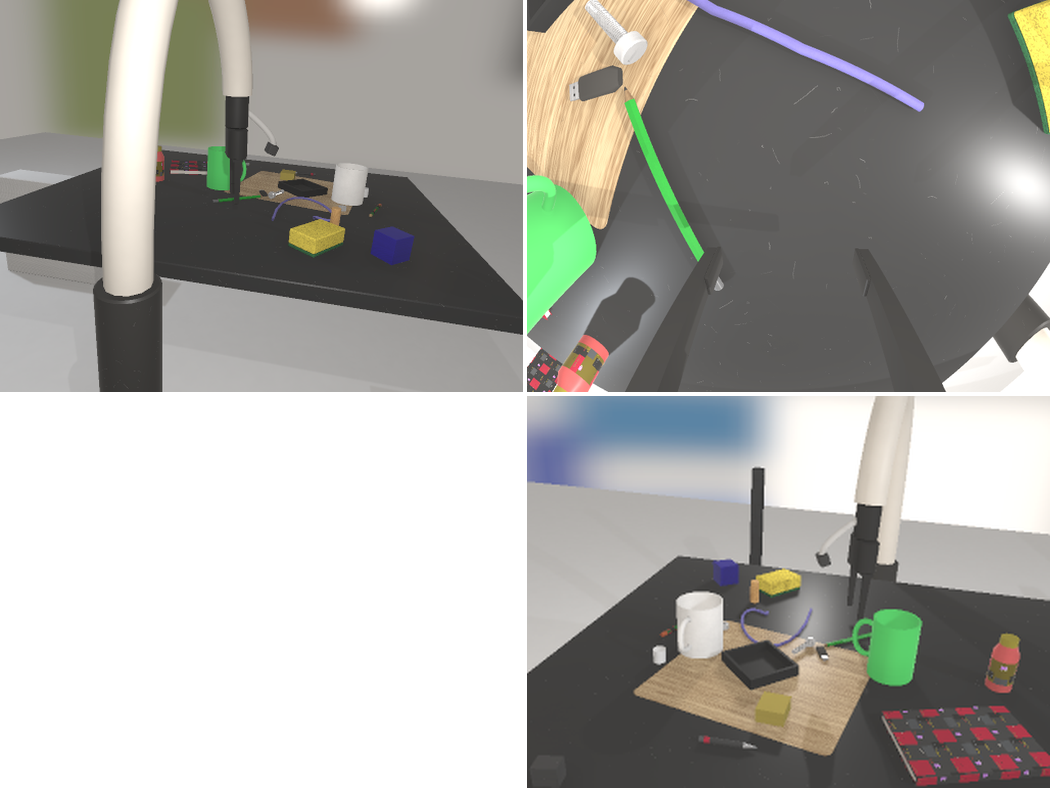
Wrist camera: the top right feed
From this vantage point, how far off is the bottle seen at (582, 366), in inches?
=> 7.1in
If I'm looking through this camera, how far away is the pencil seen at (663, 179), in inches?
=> 5.5in
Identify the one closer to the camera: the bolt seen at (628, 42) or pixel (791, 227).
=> the bolt seen at (628, 42)
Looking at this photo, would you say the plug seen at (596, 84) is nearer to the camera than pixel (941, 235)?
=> yes
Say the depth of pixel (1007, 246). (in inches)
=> 6.4in
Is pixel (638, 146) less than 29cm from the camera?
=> yes
